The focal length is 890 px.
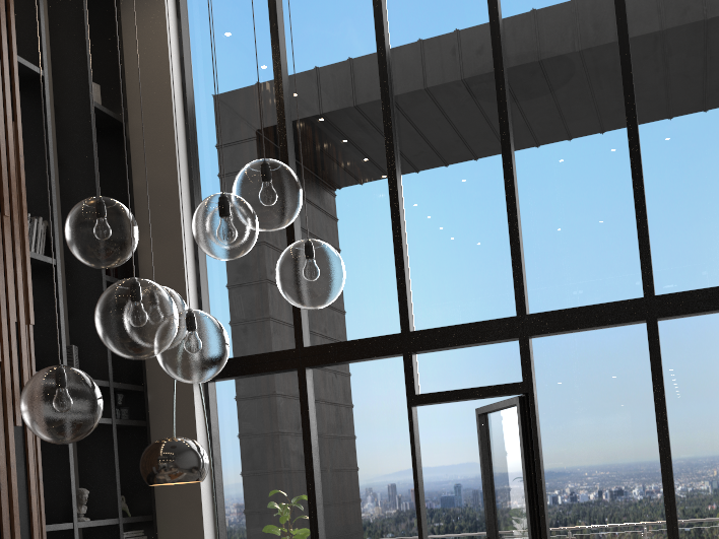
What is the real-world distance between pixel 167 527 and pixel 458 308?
283cm

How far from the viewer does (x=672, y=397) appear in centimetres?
589

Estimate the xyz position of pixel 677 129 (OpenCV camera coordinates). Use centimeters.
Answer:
(214, -92, 626)

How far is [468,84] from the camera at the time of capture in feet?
22.5

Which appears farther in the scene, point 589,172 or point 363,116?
point 363,116

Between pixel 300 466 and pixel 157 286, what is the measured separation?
438 cm

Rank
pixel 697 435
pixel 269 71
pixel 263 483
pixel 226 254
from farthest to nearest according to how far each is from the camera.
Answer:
1. pixel 269 71
2. pixel 263 483
3. pixel 697 435
4. pixel 226 254

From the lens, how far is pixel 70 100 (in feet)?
23.7

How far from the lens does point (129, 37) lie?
773 cm

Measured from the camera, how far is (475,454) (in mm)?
23716

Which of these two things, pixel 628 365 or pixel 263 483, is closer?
pixel 628 365

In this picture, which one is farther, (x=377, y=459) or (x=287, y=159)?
(x=287, y=159)

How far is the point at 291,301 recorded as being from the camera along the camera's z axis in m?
3.04

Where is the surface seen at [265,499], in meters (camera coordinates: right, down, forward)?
(-0.74, 1.79, 6.79)

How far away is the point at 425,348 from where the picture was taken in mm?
6469

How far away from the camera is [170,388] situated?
22.9 feet

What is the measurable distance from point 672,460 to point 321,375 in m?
2.64

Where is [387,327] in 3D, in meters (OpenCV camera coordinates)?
(0.21, 0.43, 6.72)

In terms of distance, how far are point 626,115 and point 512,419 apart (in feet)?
7.26

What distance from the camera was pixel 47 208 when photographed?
6458 millimetres

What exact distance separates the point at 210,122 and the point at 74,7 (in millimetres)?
1283

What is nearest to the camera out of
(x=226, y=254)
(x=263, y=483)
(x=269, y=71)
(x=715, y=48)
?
(x=226, y=254)

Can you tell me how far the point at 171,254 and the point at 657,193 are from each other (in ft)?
12.0
